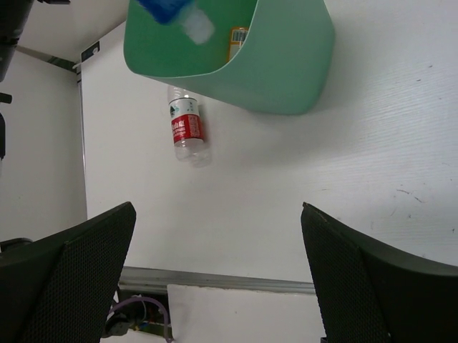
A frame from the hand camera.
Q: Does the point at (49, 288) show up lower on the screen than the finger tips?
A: yes
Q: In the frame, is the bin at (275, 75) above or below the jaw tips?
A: above
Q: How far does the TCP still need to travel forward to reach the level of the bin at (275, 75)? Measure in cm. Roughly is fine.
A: about 23 centimetres
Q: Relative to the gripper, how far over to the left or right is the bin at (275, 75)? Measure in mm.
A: 62 millimetres right
